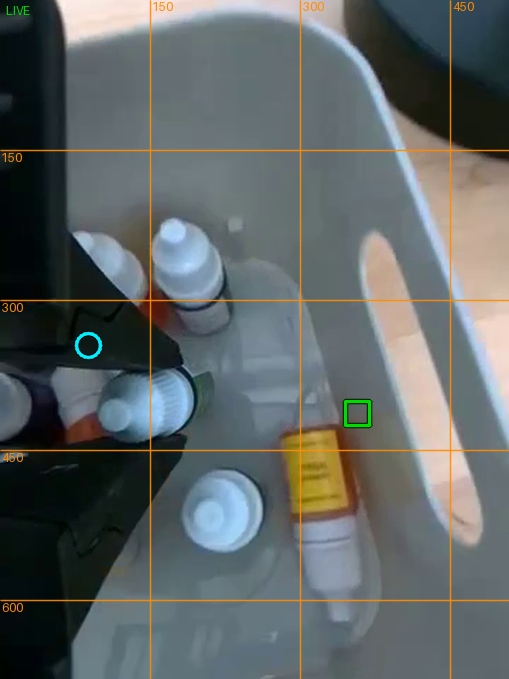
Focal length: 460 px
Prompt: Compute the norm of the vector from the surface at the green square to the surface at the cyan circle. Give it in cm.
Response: 6.9

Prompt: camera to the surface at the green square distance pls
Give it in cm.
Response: 11.0

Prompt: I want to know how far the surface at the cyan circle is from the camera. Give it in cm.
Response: 6.3

